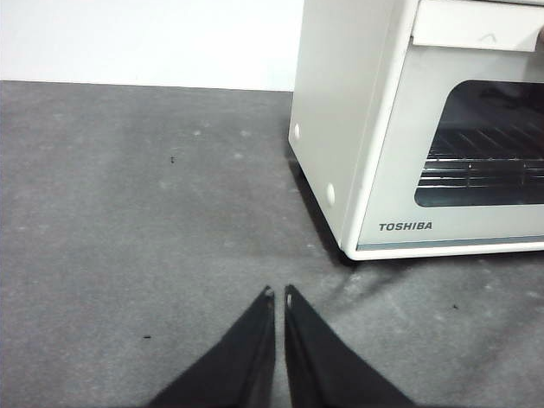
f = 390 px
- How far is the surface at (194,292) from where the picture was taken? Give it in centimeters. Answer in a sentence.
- From the viewpoint of this photo, the surface at (194,292) is 28 cm away.
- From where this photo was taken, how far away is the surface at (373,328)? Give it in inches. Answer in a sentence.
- Relative to the camera, the surface at (373,328) sits at a depth of 10 in.
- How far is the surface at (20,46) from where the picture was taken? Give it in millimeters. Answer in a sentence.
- The distance from the camera to the surface at (20,46) is 612 mm.
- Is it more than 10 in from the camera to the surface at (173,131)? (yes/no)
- Yes
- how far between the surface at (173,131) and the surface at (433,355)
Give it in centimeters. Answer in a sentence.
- The actual distance between the surface at (173,131) and the surface at (433,355) is close to 40 cm.
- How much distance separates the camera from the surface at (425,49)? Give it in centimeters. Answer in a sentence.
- The depth of the surface at (425,49) is 21 cm.
